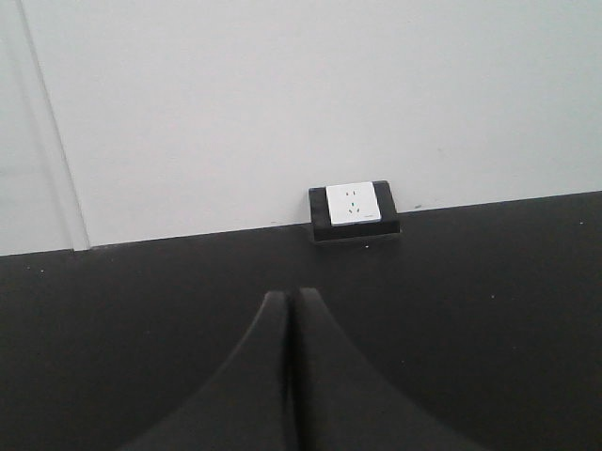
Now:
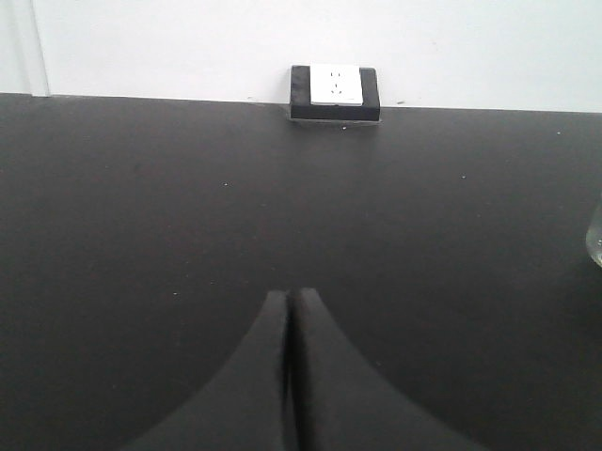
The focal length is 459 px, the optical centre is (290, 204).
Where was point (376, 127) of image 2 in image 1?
[398, 239]
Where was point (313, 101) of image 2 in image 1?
[333, 223]
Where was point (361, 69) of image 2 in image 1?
[375, 184]
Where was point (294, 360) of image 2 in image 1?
on the gripper
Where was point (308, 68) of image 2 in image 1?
[323, 189]
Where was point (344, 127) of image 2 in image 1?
[367, 245]
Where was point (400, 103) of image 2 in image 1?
[417, 207]
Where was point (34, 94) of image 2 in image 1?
[76, 249]
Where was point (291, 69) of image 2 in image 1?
[308, 192]
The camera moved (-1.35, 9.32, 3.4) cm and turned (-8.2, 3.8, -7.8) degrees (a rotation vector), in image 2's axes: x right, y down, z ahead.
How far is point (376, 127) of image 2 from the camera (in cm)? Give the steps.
Same point in image 1: (398, 239)
Lens distortion: small
Without the rotation = (398, 239) rotated by (8.2, -3.8, 7.8) degrees = (365, 185)
Shift in y = 185 − 127 = 58 px
Pixels from centre = 185 − 204 = -19 px
Depth = (focal length × move down − pixels from centre × move ahead) / shift = (459 × 9.32 − (-19) × 3.4) / 58 = (4277.88 − (-64.6)) / 58 = 4342.48 / 58 = 74.9 cm
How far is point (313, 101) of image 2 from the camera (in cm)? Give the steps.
Same point in image 1: (333, 223)
Lens distortion: small
Without the rotation = (333, 223) rotated by (8.2, -3.8, 7.8) degrees = (304, 161)
Shift in y = 161 − 101 = 60 px
Pixels from centre = 161 − 204 = -43 px
Depth = (focal length × move down − pixels from centre × move ahead) / shift = (459 × 9.32 − (-43) × 3.4) / 60 = (4277.88 − (-146.2)) / 60 = 4424.08 / 60 = 73.7 cm
